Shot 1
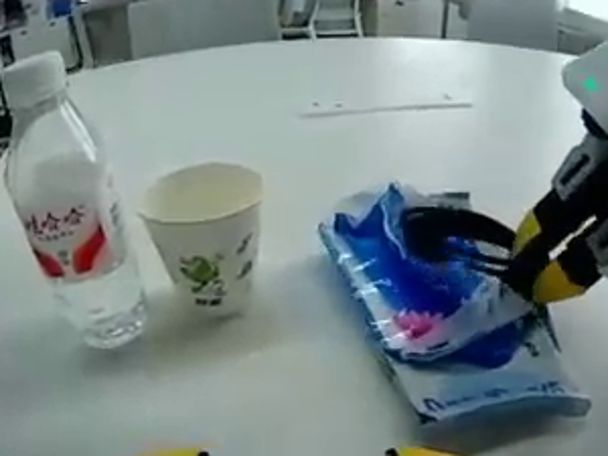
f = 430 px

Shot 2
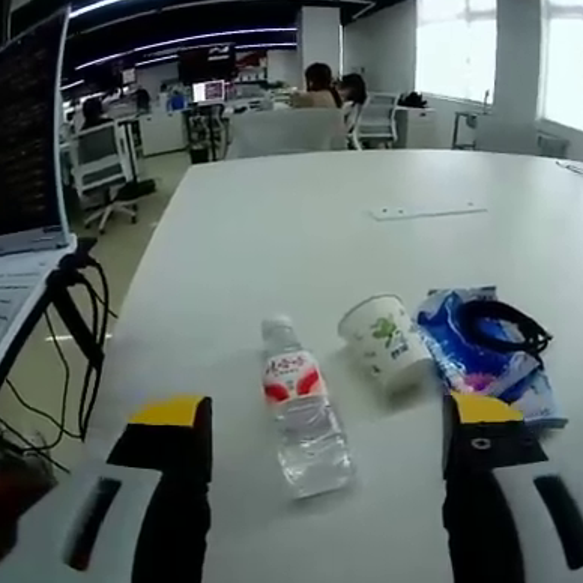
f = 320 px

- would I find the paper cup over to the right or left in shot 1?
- Left
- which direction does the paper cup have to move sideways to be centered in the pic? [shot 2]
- Left
